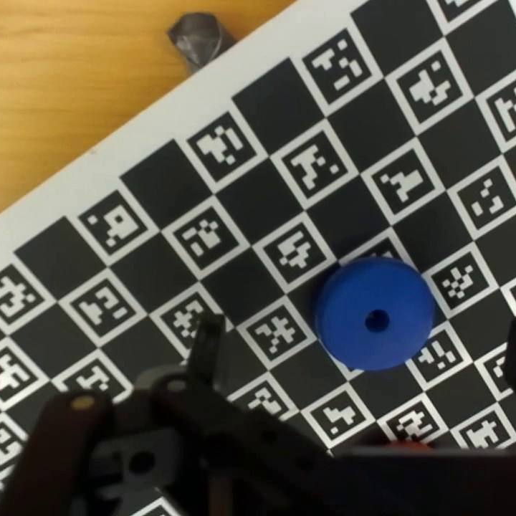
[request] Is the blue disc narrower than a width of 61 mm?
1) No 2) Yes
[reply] 2
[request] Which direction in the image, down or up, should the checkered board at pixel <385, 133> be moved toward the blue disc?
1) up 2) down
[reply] 2
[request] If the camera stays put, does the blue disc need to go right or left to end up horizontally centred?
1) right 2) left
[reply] 2
